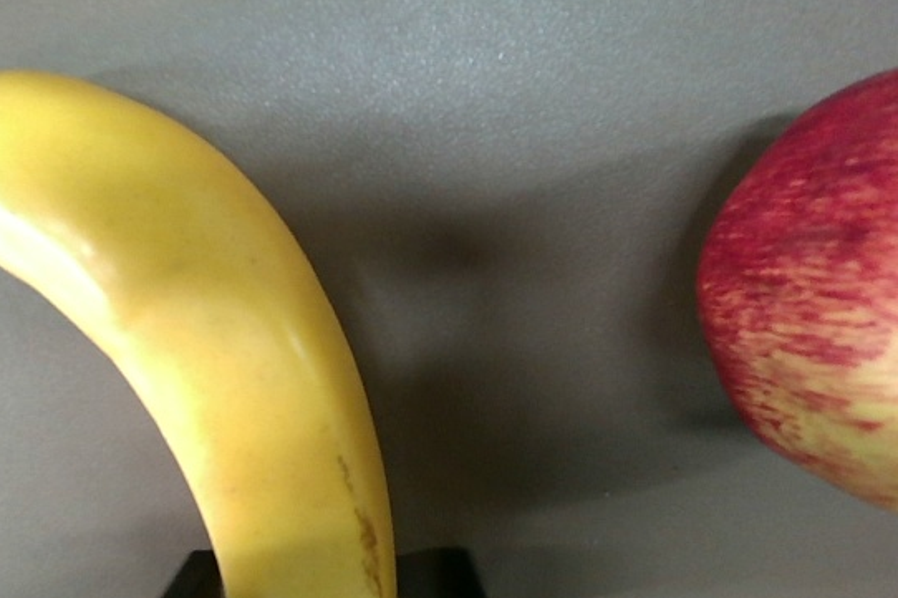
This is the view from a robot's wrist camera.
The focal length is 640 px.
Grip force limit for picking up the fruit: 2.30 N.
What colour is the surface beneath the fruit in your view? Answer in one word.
Grey

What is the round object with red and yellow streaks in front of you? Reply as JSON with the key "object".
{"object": "apple"}

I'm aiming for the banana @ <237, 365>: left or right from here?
Left.

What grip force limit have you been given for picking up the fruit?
My grip force limit is 2.30 N.

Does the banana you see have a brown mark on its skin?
Yes, it does.

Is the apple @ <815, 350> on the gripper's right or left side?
Right.

